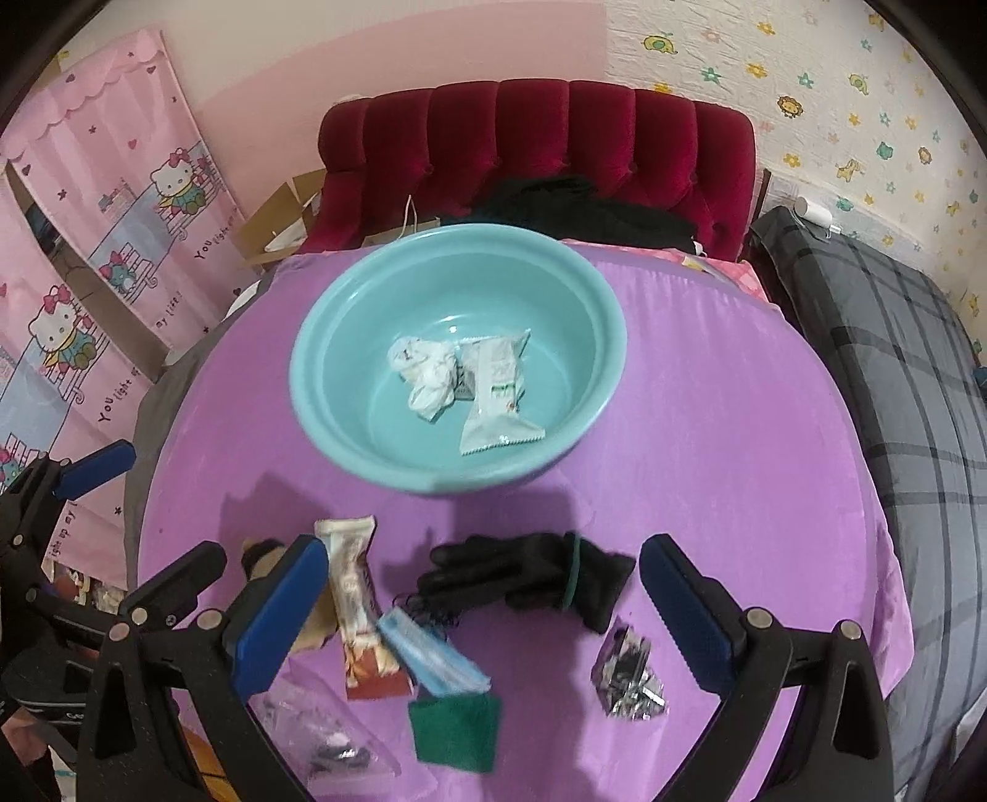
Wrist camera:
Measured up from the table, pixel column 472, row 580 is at 3.4 centimeters.
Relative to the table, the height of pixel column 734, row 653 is 22.3 centimeters.
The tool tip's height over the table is 17.1 centimeters.
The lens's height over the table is 30.1 centimeters.
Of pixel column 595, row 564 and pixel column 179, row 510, pixel column 595, row 564 is higher.
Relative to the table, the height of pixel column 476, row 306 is 2.2 centimeters.
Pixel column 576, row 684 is 0.0 centimeters above the table.
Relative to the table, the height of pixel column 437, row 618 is 2.2 centimeters.
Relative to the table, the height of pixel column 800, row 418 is 0.0 centimeters.
